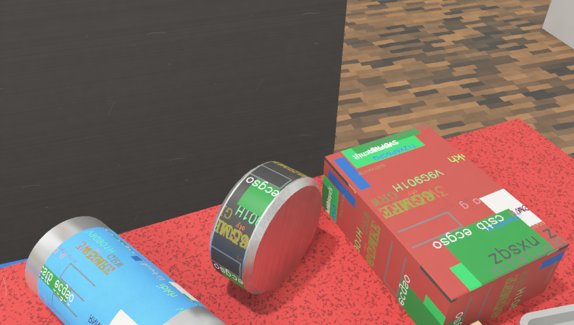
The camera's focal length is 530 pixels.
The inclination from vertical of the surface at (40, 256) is 50 deg.
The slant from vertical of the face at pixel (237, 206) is 55 deg.
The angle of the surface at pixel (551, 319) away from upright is 0 deg.
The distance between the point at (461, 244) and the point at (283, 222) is 113 mm.
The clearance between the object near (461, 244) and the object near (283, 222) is 22 mm.
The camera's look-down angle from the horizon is 40 deg.
